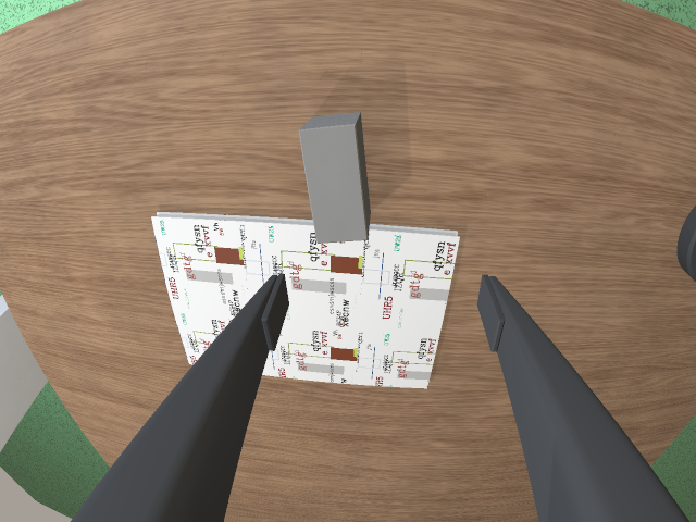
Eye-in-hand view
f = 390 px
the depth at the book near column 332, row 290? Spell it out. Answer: Thirty centimetres
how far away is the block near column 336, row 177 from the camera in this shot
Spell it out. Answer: Twenty-two centimetres
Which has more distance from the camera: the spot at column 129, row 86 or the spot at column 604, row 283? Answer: The spot at column 604, row 283
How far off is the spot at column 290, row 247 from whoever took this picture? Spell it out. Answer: Twenty-nine centimetres
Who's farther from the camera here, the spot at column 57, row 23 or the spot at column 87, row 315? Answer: The spot at column 87, row 315
